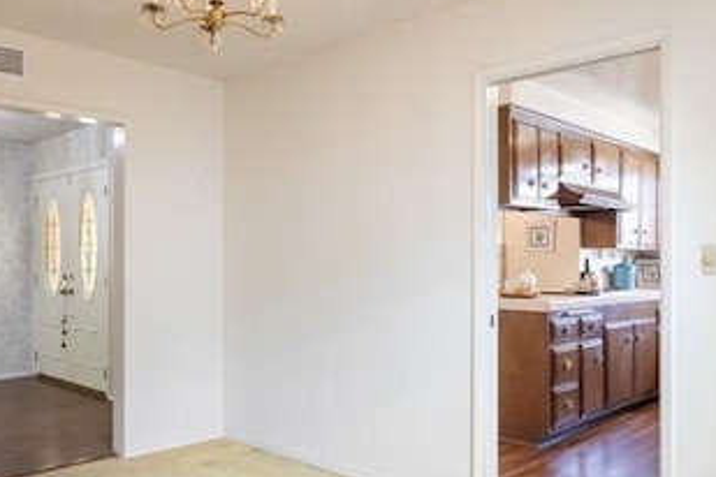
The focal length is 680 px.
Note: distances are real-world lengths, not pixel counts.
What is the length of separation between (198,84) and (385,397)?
2496 mm

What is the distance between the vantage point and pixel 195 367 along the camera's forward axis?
467cm

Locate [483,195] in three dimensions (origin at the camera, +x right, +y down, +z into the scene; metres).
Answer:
(0.61, -0.21, 3.44)

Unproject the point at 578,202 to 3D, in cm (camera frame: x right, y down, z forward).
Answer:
(176, -29, 566)

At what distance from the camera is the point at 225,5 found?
3.44 metres

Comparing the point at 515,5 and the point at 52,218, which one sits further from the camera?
the point at 52,218

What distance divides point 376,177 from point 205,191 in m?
1.47

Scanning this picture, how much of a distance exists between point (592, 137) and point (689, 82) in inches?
129

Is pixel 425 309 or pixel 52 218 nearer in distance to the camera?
pixel 425 309

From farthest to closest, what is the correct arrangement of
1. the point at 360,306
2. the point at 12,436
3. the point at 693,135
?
1. the point at 12,436
2. the point at 360,306
3. the point at 693,135

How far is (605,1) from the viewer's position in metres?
3.04

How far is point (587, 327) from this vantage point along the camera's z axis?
510cm

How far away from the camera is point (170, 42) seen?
158 inches

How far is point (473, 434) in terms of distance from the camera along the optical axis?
135 inches

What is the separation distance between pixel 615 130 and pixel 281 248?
12.3 ft

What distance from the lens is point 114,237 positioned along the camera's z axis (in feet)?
14.3

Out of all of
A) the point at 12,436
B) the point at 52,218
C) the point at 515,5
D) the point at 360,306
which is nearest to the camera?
the point at 515,5

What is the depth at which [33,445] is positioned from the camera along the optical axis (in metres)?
4.51

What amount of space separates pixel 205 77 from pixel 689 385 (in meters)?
3.53

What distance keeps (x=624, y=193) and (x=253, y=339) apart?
388 cm

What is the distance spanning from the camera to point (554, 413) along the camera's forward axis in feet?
15.4

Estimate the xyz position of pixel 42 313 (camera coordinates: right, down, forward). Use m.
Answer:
(-3.41, 0.81, 7.18)
